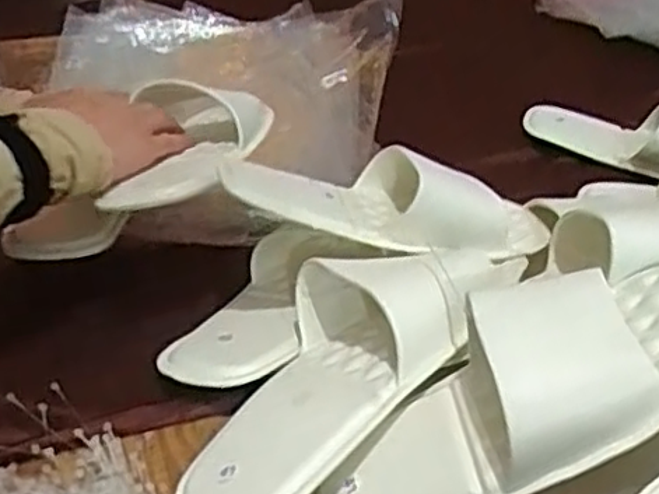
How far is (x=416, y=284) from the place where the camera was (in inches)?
20.44

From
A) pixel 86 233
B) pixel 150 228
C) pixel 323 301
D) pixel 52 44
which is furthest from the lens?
pixel 52 44

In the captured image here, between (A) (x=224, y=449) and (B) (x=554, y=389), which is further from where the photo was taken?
(A) (x=224, y=449)

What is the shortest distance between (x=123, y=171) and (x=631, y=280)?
14.16 inches

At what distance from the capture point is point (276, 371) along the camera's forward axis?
526 mm

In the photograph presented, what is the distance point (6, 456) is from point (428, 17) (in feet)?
2.99

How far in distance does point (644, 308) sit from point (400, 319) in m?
0.13

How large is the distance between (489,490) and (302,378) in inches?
5.32

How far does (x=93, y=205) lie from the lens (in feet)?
1.96

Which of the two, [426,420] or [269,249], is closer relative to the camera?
[426,420]

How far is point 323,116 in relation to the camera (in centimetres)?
88.2

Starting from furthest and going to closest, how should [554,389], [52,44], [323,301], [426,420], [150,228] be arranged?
[52,44]
[150,228]
[323,301]
[426,420]
[554,389]

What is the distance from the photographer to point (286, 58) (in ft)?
2.95

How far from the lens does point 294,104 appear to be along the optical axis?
87.7cm

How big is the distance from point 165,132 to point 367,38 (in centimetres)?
36.4

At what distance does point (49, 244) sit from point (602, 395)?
0.40 meters

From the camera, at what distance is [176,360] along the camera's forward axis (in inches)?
21.83

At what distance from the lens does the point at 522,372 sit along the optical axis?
15.96 inches

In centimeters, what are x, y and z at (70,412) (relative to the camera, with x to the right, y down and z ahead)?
(-15.7, 10.0, 52.5)

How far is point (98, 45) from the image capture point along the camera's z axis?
3.327 ft

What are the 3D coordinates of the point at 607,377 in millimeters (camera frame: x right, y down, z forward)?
(131, 61, 397)

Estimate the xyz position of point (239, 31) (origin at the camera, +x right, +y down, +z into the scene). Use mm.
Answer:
(-112, -270, 1061)

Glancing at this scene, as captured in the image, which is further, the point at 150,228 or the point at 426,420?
the point at 150,228
